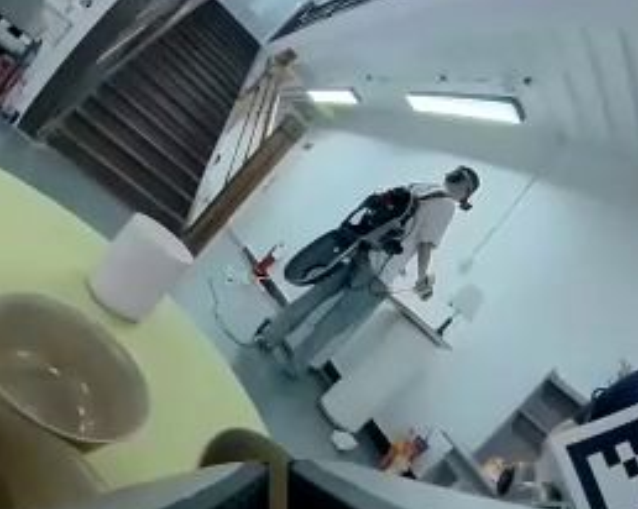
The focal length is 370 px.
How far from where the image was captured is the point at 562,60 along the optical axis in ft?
6.63

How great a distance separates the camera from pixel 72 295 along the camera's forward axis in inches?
12.50

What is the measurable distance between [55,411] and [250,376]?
1.67 m

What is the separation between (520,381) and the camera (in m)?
1.80

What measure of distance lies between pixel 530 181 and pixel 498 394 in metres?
1.53

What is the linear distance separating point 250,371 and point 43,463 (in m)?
1.77

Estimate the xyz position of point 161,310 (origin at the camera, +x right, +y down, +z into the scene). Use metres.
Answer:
(-0.204, 0.072, 0.456)

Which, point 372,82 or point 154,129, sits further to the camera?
point 372,82

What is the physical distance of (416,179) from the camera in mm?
3286

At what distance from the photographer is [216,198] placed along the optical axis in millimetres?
2564

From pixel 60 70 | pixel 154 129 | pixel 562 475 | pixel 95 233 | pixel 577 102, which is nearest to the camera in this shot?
pixel 562 475

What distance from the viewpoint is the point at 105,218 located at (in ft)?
6.20

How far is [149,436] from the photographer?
9.96 inches

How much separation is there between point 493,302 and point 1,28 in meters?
3.21

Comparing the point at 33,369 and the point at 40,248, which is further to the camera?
the point at 40,248

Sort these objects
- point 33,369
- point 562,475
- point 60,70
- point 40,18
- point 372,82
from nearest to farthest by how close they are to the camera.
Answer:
point 562,475
point 33,369
point 40,18
point 60,70
point 372,82

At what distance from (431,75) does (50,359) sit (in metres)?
3.60

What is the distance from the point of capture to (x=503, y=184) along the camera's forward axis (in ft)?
8.75

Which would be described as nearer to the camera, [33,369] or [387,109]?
[33,369]

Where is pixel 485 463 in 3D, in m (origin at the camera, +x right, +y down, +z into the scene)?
(0.808, 0.965, 1.564)

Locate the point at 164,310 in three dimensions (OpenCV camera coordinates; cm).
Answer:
(-20.3, 7.3, 46.3)

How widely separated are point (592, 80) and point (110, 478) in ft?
9.13

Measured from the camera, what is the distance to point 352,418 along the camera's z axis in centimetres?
192.5
